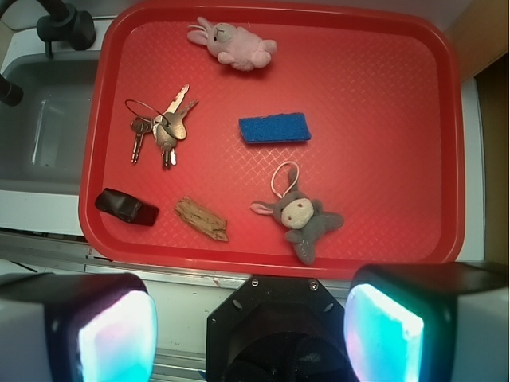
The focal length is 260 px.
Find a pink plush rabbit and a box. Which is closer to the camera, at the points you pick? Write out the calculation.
Pink plush rabbit: pixel (233, 43), depth ≈ 26.9 cm
Box: pixel (126, 207), depth ≈ 24.1 cm
Compare the depths: 24.1 < 26.9
Closer: box
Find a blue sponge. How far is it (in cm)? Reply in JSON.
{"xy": [275, 128], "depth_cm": 27.0}
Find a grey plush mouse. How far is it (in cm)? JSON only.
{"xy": [300, 218], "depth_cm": 24.1}
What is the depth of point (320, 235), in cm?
25.5
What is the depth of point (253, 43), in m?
0.267
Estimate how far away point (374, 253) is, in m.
0.273
